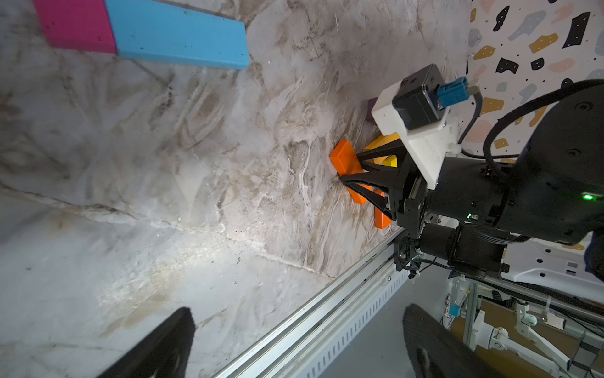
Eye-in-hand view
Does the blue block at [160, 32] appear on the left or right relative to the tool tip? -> That's left.
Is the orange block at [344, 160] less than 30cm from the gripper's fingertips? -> yep
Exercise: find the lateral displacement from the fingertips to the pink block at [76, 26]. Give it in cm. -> Estimate: 11.7cm left.
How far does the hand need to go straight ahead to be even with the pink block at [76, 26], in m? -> Roughly 0.076m ahead of the tips.
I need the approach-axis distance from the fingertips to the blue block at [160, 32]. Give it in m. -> 0.102m.
